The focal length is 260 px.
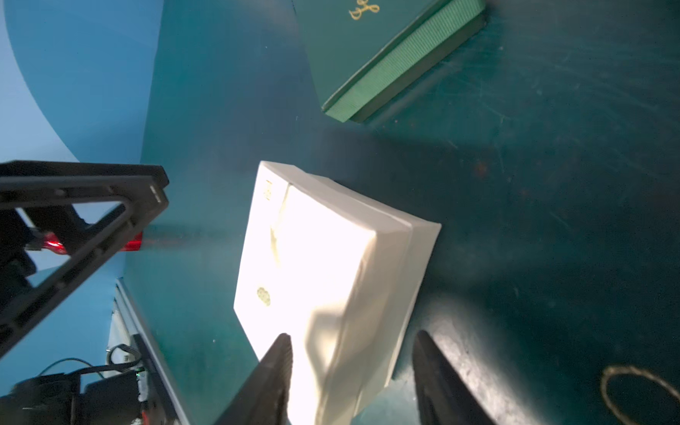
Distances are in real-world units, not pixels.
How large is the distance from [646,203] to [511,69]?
68mm

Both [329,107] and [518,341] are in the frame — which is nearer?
[518,341]

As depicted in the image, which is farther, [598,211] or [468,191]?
[468,191]

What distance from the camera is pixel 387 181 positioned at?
0.15 m

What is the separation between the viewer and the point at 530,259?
103 millimetres

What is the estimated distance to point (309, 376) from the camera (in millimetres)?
107

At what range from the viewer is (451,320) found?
0.395 feet

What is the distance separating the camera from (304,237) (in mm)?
112

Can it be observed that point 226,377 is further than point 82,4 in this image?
No

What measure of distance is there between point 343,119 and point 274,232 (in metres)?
0.07

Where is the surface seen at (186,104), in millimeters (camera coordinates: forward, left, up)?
(389, 229, 151)

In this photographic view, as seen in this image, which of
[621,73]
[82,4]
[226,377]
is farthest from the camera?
[82,4]

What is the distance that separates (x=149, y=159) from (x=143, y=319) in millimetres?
268

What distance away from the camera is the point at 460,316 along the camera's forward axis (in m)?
0.12

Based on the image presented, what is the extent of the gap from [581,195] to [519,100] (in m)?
0.04

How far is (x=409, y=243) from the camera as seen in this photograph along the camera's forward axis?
10.9 cm

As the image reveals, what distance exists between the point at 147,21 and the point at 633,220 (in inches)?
29.18

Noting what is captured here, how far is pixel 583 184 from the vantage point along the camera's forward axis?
93mm

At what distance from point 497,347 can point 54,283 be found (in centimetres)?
17.5

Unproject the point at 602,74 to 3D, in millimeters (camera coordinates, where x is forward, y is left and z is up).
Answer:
(92, -97, 48)

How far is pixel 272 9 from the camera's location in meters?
0.25

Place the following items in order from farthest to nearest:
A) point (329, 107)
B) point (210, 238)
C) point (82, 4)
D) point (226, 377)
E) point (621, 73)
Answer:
point (82, 4)
point (210, 238)
point (226, 377)
point (329, 107)
point (621, 73)

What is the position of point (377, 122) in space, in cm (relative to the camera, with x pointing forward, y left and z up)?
(15.7, -2.3, 5.2)
